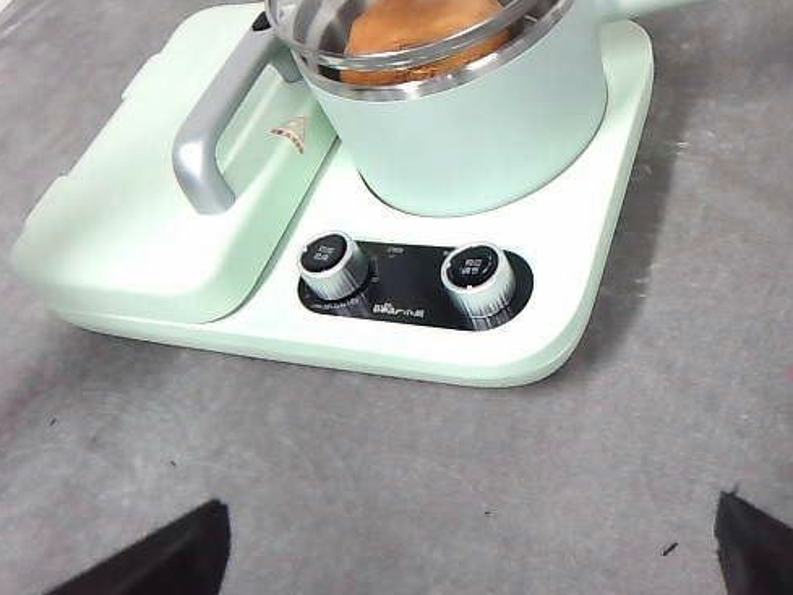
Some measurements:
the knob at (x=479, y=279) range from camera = 35 centimeters.
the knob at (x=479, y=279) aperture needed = 3 centimeters.
